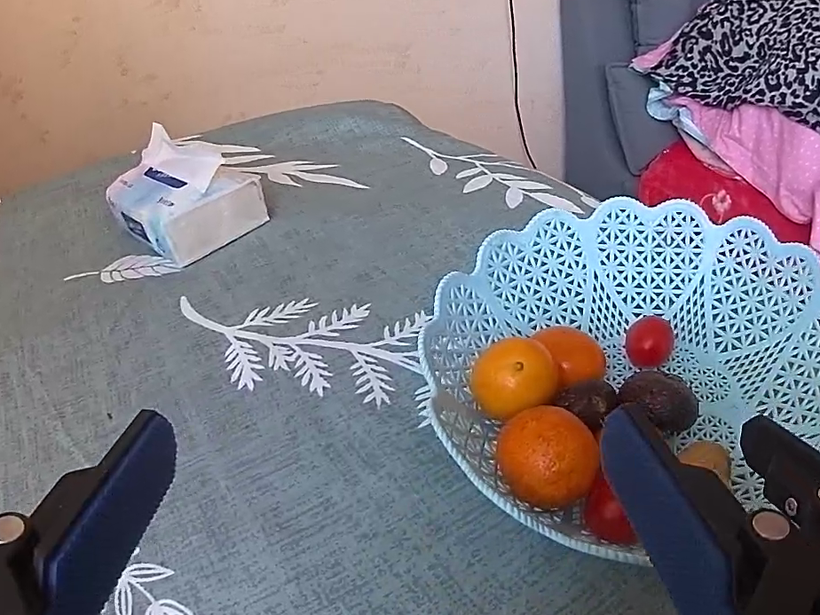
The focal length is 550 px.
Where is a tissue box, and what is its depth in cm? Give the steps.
Position in the image: (183, 223)
Edges: (186, 265), (188, 184)
Span in pixels = sqrt((188 - 186)**2 + (265 - 184)**2) = 81 px
Real span ~ 6.1 cm
Distance from the camera = focal length * real span / span in pixels = 550 * 6.1 / 81 = 41.4 cm
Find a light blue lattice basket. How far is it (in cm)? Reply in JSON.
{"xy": [765, 339], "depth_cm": 23.7}
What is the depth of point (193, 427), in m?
0.264
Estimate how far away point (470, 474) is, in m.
0.175
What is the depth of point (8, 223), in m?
0.467
